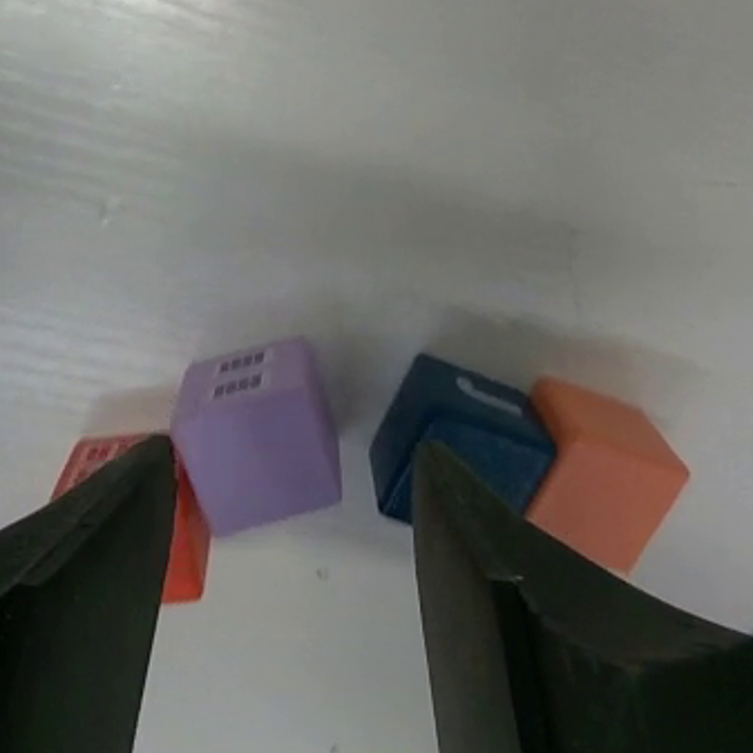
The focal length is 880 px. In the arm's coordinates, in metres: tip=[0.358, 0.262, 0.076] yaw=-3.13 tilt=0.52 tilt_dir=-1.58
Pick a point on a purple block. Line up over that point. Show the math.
Purple block: pixel (251, 430)
Going straight down, the gripper lands at: (294, 381)
Offset right in the picture ≈ -0.009 m
Offset up in the picture ≈ -0.010 m
Picture right, in the arm's axes = (cos(yaw), sin(yaw)) = (cos(-3.13), sin(-3.13)) = (-1.000, -0.012)
Picture up, in the arm's axes = (-sin(yaw), cos(yaw)) = (0.012, -1.000)
Move = offset right × picture right + offset up × picture up = -0.009 × (-1.000, -0.012) + (-0.010) × (0.012, -1.000) = (0.009, 0.010) m
Goal = tip + move = (0.358, 0.262) + (0.009, 0.010) = (0.367, 0.272) m
Length of the move = √(0.009² + 0.010²) = 0.013 m
Already lined up (within 0.02 m)? 0.013 < 0.02, so yes
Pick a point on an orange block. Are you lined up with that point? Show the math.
Orange block: pixel (613, 481)
Going straight down, the gripper lands at: (294, 381)
Offset right in the picture ≈ 0.068 m
Offset up in the picture ≈ -0.024 m
Picture right, in the arm's axes = (cos(yaw), sin(yaw)) = (cos(-3.13), sin(-3.13)) = (-1.000, -0.012)
Picture up, in the arm's axes = (-sin(yaw), cos(yaw)) = (0.012, -1.000)
Move = offset right × picture right + offset up × picture up = 0.068 × (-1.000, -0.012) + (-0.024) × (0.012, -1.000) = (-0.068, 0.023) m
Goal = tip + move = (0.358, 0.262) + (-0.068, 0.023) = (0.290, 0.285) m
Length of the move = √((-0.068)² + 0.023²) = 0.072 m
Lined up (within 0.02 m)? 0.072 ≥ 0.02, so no
